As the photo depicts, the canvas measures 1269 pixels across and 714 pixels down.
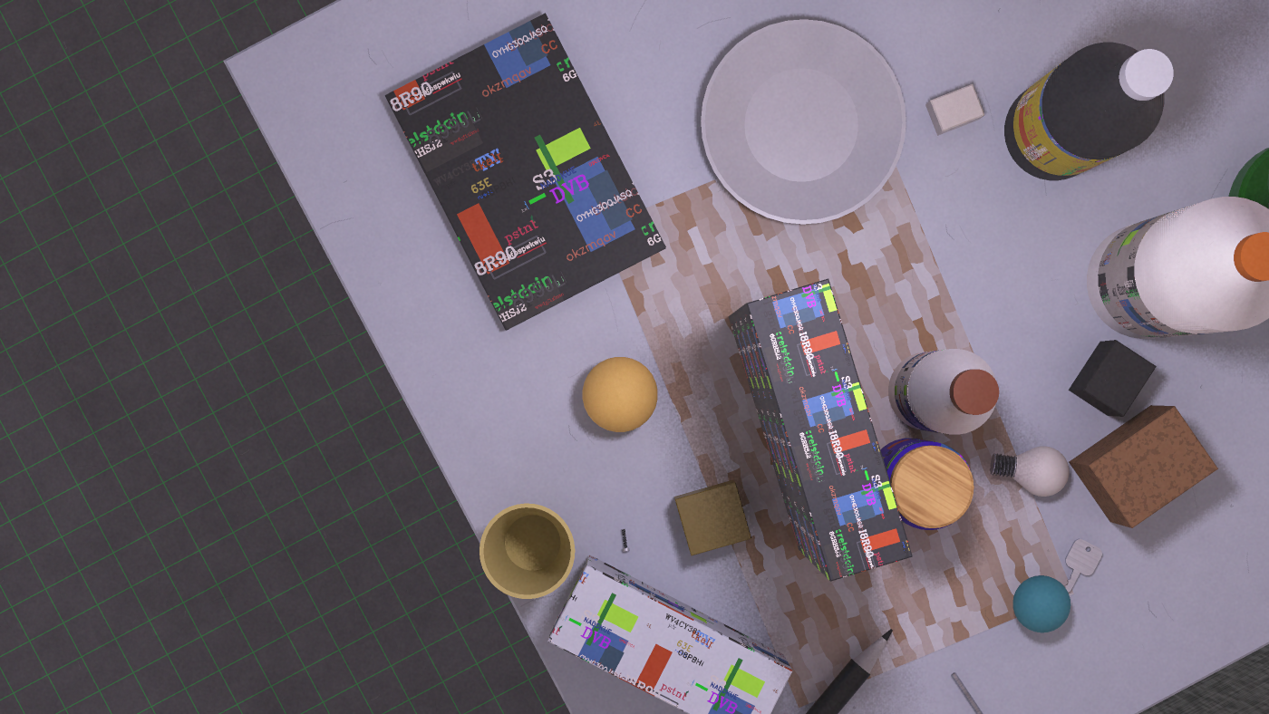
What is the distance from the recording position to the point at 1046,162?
5.078 feet

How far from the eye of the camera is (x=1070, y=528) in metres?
1.619

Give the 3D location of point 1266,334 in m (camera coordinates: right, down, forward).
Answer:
(0.482, -0.017, 1.622)

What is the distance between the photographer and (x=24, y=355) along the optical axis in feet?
8.279

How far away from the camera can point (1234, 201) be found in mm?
1383

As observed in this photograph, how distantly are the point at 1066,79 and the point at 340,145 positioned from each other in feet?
1.809

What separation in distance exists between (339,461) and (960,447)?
3.555 feet

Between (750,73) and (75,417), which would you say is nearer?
(750,73)

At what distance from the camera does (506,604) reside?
2519 millimetres

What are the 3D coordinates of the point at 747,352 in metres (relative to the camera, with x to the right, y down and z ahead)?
(0.080, -0.004, 1.510)

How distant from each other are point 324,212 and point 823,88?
0.392 metres

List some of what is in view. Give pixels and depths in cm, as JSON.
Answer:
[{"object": "block", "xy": [954, 110], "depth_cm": 159.6}, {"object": "bottle", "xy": [944, 391], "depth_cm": 142.9}]

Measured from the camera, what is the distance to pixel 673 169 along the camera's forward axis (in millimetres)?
1623

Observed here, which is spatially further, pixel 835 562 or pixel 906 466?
pixel 906 466

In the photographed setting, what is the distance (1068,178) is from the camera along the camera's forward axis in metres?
1.612

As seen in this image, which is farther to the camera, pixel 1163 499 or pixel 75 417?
pixel 75 417

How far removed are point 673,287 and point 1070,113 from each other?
0.347 m

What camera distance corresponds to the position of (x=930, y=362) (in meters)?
1.474
